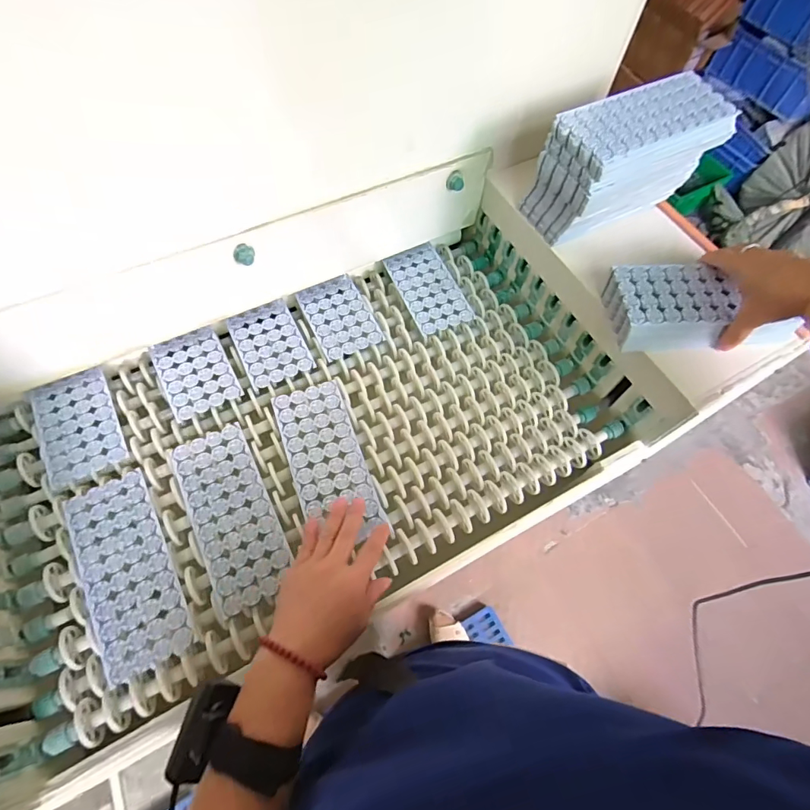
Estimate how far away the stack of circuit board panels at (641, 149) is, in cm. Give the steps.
Edge pixels: (520, 205), (738, 114)
Physical size ≈ 29.2 cm
Size in pixels = √((738 − 520)² + (205 − 114)²) = 236 px
Focal length ≈ 460 px
Distance = focal length × physical size ÷ size in pixels = 460 × 29.2 ÷ 236 = 56.9 cm
